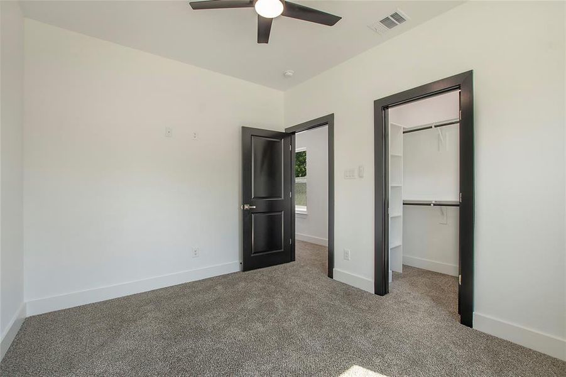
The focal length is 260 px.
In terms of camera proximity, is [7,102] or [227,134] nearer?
[7,102]

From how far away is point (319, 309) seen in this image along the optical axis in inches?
96.1

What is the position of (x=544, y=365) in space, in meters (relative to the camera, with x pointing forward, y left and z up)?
(1.66, -1.68, -1.14)

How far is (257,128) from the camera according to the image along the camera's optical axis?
375 centimetres

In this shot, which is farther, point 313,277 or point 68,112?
point 313,277

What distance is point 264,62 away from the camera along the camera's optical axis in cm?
317

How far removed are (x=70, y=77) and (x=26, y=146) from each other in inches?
30.6

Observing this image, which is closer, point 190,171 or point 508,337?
point 508,337

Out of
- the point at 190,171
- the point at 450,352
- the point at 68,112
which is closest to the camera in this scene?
the point at 450,352

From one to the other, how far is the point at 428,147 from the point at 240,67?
9.13 ft

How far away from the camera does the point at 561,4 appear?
172 cm

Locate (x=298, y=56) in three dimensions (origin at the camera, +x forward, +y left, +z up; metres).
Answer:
(3.01, -0.18, 1.55)

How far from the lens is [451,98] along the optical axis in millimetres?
3428

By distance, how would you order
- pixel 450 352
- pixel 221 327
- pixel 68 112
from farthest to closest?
pixel 68 112 > pixel 221 327 > pixel 450 352

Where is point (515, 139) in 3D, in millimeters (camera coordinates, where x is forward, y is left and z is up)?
(1903, -1719, 360)

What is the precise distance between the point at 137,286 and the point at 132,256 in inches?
13.7

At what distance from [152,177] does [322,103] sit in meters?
2.33

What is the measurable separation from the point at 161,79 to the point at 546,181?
12.2 ft

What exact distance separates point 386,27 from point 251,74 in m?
1.76

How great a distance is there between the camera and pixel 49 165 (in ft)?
8.06

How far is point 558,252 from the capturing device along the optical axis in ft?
5.72

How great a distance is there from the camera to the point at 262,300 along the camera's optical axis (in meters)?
2.64

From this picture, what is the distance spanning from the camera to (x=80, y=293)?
2.57 metres
